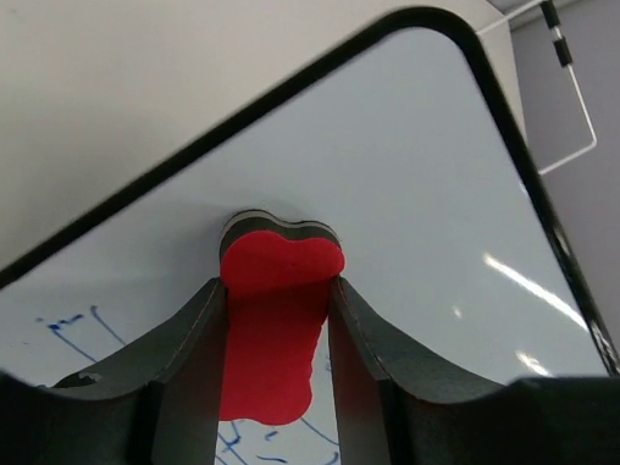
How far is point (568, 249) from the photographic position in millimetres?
150

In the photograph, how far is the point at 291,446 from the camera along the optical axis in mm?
184

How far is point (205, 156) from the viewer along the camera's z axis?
0.423ft

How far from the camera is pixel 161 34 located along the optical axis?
264 millimetres

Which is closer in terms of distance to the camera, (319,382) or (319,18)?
(319,382)

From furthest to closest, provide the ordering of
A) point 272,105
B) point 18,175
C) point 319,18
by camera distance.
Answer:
point 319,18
point 18,175
point 272,105

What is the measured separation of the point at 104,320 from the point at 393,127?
0.358 feet

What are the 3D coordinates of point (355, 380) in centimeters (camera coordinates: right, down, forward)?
(0.8, 2.8, 9.0)

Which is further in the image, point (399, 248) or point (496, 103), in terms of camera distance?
point (399, 248)

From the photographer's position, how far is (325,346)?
0.167 m

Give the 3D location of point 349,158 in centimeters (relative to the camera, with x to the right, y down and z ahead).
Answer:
(1.1, -2.0, 13.3)

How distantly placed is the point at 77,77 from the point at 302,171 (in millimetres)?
154

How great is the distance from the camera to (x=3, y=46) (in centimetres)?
20.2

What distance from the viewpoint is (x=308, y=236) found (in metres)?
0.136

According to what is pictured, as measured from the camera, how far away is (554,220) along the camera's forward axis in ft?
0.474

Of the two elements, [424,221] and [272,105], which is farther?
[424,221]

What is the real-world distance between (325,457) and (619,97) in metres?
0.665

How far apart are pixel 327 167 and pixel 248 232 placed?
0.028m

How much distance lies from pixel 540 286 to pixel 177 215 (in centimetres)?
11.5

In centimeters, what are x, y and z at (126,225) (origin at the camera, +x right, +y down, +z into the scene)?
(-5.4, -0.2, 13.7)

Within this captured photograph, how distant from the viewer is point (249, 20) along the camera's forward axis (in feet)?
1.038

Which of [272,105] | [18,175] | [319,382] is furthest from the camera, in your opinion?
[18,175]

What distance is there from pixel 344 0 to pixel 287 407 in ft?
1.165
